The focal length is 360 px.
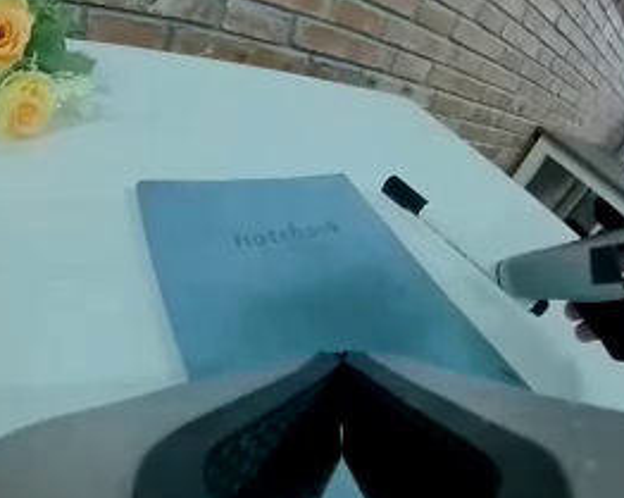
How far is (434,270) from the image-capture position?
0.253 m

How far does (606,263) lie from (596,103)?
5.904 feet

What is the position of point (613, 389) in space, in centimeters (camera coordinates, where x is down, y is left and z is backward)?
(11.8, -22.3, -22.1)

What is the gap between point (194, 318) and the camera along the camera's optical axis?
0.505ft

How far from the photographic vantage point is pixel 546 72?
93.5cm

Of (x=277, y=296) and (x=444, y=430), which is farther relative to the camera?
(x=277, y=296)

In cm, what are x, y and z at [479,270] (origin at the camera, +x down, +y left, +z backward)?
(2.1, -13.3, -27.3)

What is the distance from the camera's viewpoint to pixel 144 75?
30.7 centimetres

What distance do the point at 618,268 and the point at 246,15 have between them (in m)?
0.552

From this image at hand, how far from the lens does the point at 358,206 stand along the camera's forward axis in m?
0.254

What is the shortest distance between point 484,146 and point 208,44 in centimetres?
94.0

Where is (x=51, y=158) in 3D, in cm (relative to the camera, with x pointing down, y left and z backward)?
(-4.8, 15.9, -19.0)

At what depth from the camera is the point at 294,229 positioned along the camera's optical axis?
8.40 inches

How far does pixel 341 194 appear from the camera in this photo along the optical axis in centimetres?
25.8

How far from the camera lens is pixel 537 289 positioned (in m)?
0.187

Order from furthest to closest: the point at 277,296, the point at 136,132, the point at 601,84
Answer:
the point at 601,84, the point at 136,132, the point at 277,296

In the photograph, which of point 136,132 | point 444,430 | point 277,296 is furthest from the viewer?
point 136,132

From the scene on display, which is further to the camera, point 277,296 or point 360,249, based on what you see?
point 360,249

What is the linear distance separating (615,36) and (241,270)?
1.698 metres

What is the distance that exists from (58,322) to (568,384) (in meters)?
0.291

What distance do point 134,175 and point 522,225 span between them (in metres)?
0.385

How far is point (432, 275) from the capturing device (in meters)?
0.247
